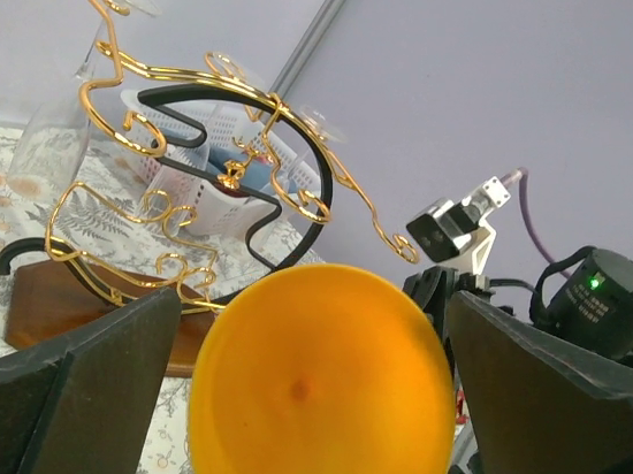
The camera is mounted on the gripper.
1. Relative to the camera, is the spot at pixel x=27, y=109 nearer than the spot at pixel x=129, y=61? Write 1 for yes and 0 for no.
0
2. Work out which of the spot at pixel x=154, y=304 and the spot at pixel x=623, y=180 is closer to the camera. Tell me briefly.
The closer one is the spot at pixel x=154, y=304.
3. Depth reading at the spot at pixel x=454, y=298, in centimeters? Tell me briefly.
14.6 cm, roughly.
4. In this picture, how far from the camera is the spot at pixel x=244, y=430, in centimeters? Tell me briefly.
13.4 cm or so.
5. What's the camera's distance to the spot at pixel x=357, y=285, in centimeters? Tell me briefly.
It's about 14.6 cm away.
